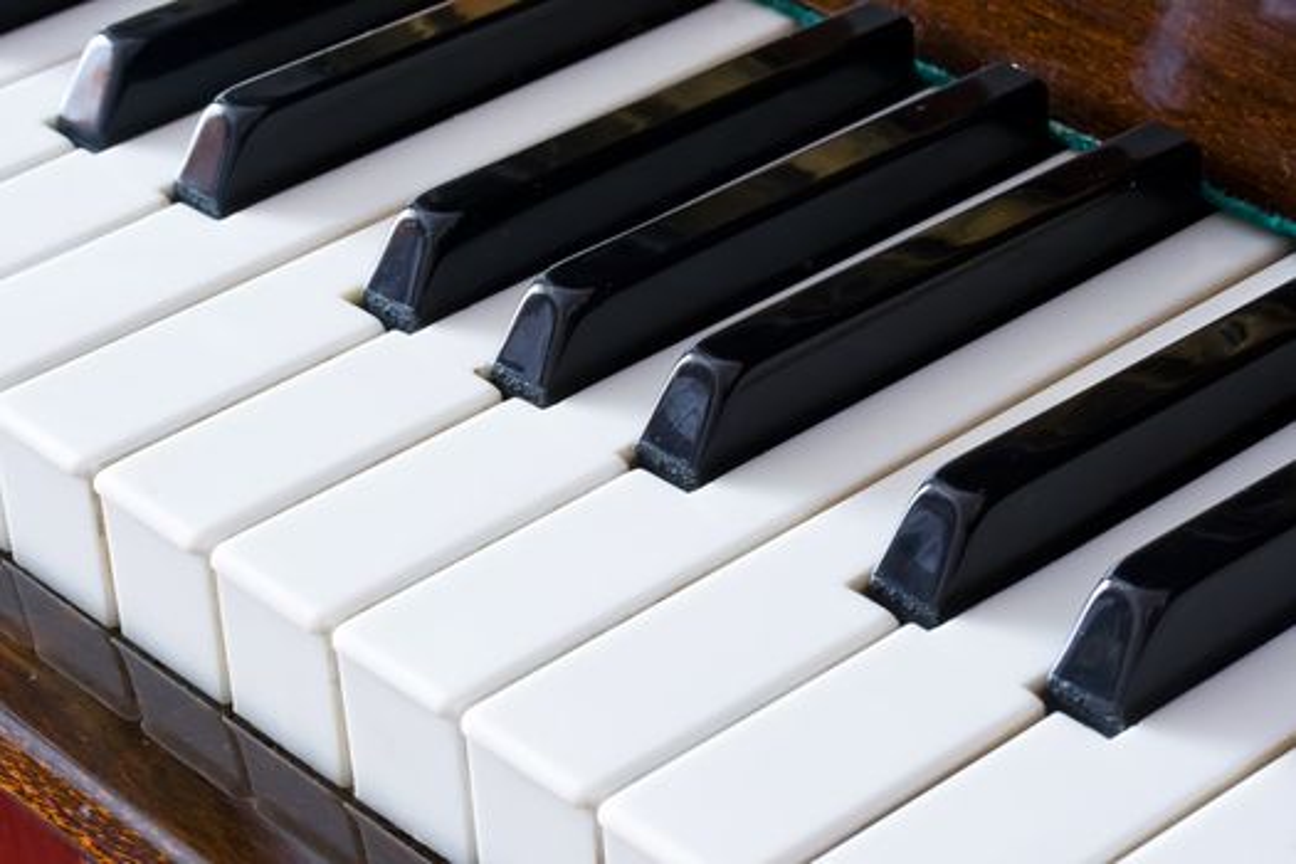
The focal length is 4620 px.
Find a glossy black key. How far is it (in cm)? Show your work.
Location: (914, 304)
Opposite edges: (638, 452), (1196, 151)
Size in the image = √((1196 - 638)² + (452 - 151)²) = 634 px
Actual size ≈ 8.6 cm
Distance from the camera = focal length · actual size / size in the image = 4620 · 8.6 / 634 = 62.7 cm
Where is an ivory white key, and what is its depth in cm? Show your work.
Location: (408, 554)
Opposite edges: (230, 665), (1052, 161)
Size in the image = √((1052 - 230)² + (665 - 161)²) = 964 px
Actual size ≈ 12.5 cm
Distance from the camera = focal length · actual size / size in the image = 4620 · 12.5 / 964 = 59.9 cm
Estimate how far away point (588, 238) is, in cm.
65.8
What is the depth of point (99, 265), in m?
0.66
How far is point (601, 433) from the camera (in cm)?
61.5
